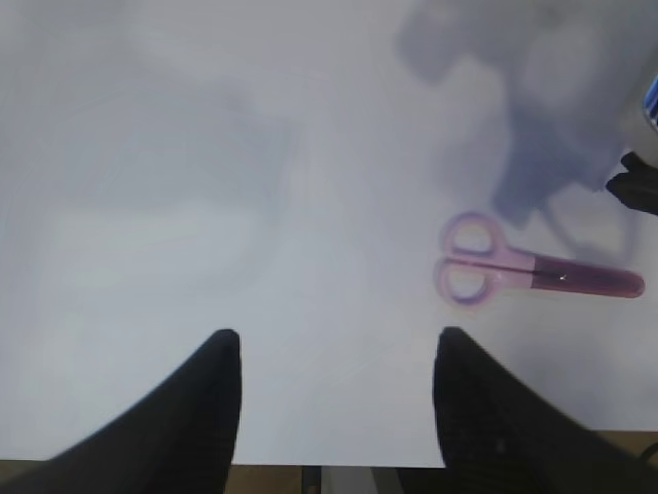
Is the scissors less than 18 inches away from the gripper tips or not?
yes
